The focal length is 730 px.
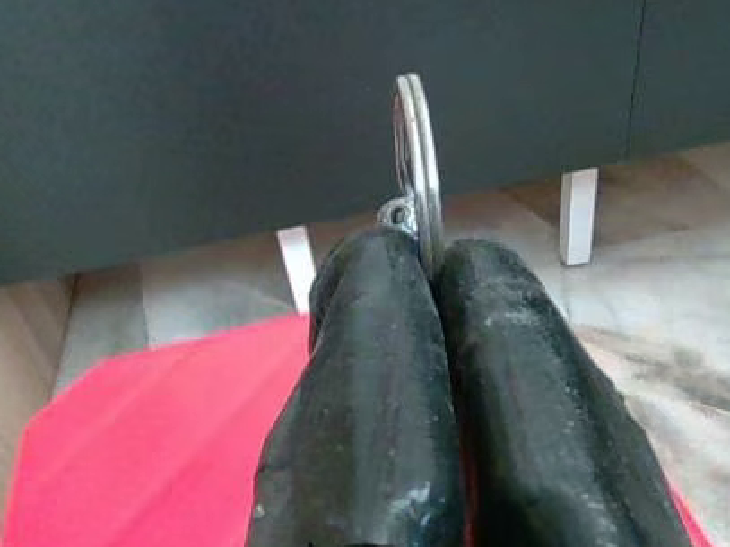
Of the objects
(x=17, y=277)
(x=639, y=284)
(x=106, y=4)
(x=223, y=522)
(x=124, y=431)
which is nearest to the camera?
(x=223, y=522)

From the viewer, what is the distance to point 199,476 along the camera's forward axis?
30.5cm

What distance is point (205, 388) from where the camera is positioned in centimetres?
34.7

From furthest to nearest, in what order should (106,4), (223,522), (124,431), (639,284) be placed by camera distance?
(639,284)
(106,4)
(124,431)
(223,522)

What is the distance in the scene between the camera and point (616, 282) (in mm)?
1046

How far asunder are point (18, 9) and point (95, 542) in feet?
1.848

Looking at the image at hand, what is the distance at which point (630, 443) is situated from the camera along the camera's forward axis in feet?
0.193

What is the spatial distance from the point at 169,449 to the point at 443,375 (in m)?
0.282

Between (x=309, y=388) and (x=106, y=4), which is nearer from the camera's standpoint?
(x=309, y=388)

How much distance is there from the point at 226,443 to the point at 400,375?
0.273m

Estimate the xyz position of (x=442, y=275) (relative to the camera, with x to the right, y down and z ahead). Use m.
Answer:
(0.009, 0.000, 0.084)

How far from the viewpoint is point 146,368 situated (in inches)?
14.40

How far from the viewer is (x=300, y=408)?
6.1 centimetres

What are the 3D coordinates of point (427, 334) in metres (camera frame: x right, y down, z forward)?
(0.006, 0.005, 0.065)

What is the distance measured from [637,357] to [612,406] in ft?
3.068

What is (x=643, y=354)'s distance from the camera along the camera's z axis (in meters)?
0.933

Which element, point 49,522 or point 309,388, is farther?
point 49,522

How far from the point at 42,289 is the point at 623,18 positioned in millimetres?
843

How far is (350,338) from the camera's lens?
0.064 meters

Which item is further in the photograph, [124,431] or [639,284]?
[639,284]

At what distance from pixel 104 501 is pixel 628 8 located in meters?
0.722

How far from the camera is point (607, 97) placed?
0.835 metres

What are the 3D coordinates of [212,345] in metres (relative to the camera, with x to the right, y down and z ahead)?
(-0.078, 0.036, 0.372)
